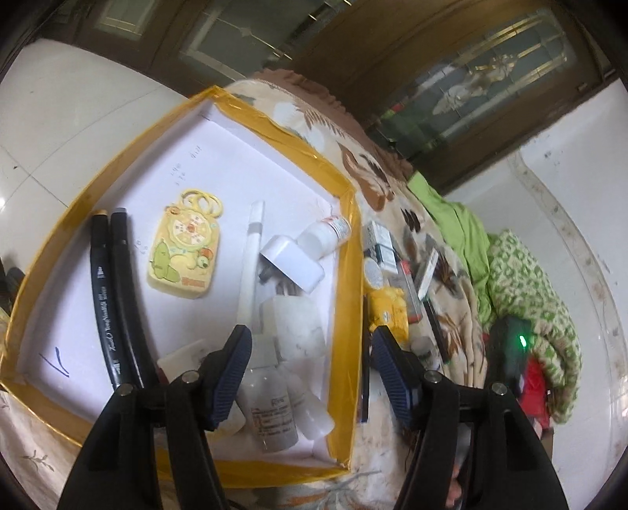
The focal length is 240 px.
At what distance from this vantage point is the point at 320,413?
0.15m

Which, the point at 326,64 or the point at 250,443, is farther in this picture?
the point at 326,64

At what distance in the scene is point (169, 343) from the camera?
12.7cm

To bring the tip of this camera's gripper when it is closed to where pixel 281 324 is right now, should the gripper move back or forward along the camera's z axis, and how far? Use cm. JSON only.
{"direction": "forward", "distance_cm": 3.7}

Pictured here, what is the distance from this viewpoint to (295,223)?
0.25 meters

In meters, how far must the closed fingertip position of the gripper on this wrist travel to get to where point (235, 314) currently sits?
0.07

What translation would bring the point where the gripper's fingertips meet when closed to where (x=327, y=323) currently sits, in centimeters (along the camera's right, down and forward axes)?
(1.5, 2.1, 9.5)

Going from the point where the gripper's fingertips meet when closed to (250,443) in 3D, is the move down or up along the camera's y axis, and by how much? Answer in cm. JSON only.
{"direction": "down", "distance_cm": 8.7}

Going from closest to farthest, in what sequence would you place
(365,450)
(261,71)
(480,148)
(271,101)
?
(365,450) < (271,101) < (261,71) < (480,148)

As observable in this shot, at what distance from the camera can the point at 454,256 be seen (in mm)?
557

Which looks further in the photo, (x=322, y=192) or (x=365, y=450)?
(x=322, y=192)

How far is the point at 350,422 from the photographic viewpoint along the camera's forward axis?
0.15m

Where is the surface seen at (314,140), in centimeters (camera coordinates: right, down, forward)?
(0.5, -21.0, 37.1)

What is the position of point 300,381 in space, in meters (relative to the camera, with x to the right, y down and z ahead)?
(-0.009, 0.086, 0.164)

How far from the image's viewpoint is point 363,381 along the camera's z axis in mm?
219

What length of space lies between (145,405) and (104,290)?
0.08 metres

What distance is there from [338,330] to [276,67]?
1046 mm

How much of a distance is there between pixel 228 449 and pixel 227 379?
91 mm

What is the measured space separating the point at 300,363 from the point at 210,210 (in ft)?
0.47

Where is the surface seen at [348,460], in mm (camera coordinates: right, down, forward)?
(26, 142, 131)

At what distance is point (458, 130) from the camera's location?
837 mm

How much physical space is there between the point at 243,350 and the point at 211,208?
0.445 feet

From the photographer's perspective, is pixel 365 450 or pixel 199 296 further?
pixel 365 450

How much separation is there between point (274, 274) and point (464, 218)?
26.27 inches

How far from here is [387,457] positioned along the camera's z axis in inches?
7.91

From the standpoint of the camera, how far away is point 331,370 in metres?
0.20

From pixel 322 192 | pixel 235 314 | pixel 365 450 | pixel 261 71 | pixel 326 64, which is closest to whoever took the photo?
pixel 235 314
